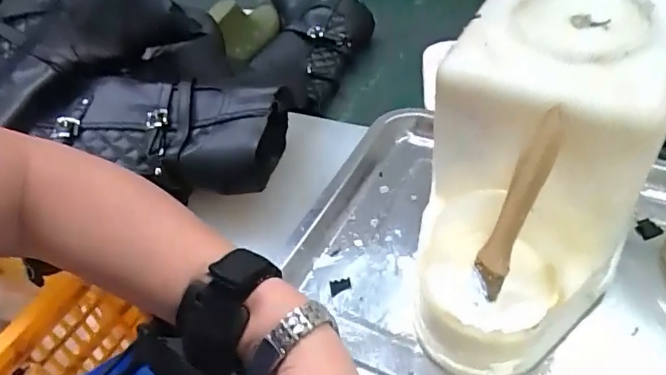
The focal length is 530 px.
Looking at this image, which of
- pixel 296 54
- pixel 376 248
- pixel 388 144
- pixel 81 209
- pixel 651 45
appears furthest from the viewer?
pixel 296 54

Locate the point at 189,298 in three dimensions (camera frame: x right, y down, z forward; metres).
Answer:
(-0.073, 0.056, 0.268)

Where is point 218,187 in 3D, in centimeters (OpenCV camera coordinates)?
(-9.4, 0.0, 43.3)

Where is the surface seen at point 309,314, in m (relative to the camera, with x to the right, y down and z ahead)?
(-0.011, 0.061, 0.255)

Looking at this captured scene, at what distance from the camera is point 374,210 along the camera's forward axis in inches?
18.18

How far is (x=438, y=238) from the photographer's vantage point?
35.2cm

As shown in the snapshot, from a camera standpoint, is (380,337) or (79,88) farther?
(79,88)

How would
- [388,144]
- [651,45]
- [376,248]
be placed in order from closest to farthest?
[651,45] < [376,248] < [388,144]

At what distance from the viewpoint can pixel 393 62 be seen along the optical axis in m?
0.795

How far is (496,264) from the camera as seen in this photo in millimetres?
321

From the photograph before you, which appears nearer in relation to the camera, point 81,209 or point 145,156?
point 81,209

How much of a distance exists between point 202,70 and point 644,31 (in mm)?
370

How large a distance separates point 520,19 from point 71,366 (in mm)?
603

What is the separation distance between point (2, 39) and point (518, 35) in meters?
0.451

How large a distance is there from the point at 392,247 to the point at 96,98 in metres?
0.298

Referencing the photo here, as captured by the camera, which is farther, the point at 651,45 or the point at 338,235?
the point at 338,235

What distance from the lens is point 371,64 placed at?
2.511ft

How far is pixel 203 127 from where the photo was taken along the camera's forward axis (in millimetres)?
448

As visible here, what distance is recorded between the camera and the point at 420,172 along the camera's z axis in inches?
19.73

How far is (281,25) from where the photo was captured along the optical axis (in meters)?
0.770

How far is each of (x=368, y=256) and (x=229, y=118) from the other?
164 mm

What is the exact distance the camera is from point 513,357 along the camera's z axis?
33.4 cm

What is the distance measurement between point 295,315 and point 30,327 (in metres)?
0.422
